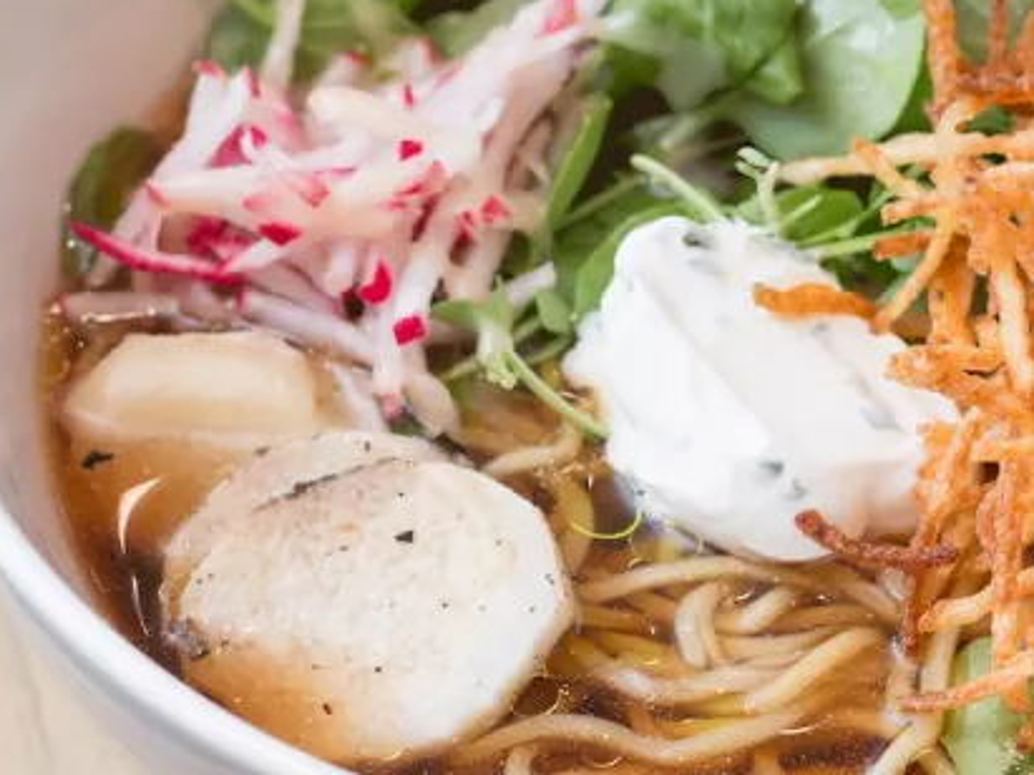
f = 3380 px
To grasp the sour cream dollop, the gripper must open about four centimetres.
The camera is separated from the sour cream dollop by thirty-eight centimetres.
